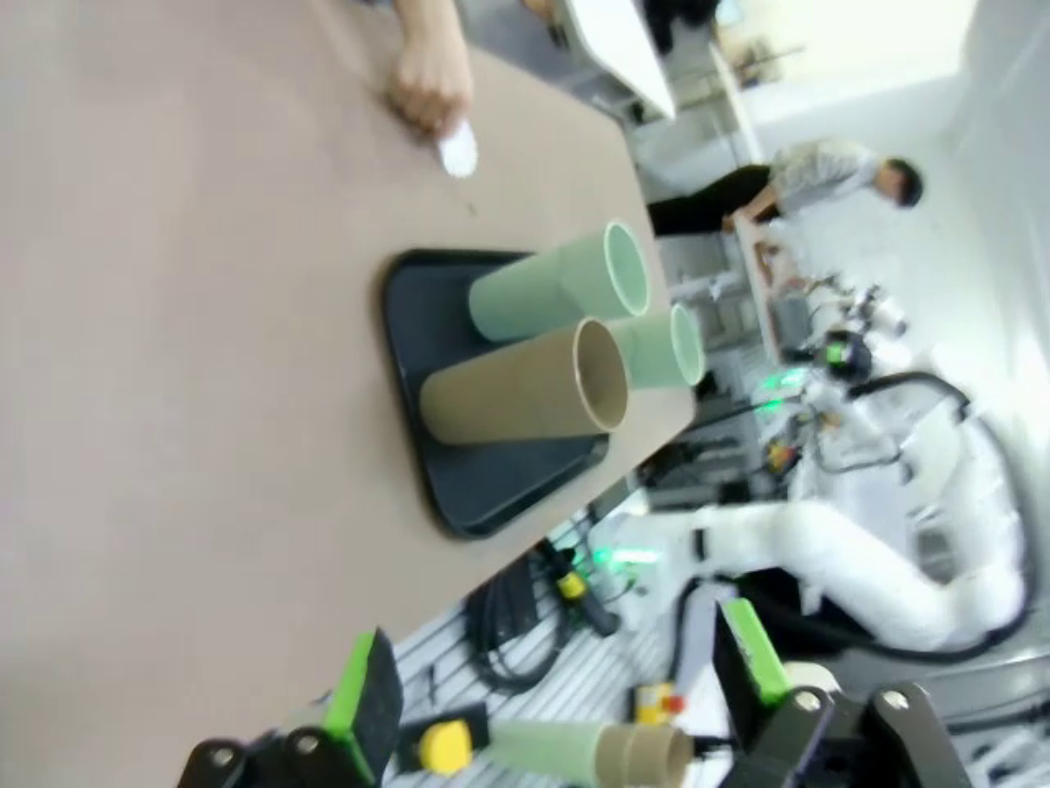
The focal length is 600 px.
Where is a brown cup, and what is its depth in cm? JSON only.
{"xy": [555, 384], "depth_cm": 41.2}
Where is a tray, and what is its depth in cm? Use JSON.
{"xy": [483, 485], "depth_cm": 54.6}
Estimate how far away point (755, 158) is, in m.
3.324
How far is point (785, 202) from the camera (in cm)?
232.9
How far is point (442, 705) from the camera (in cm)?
63.8
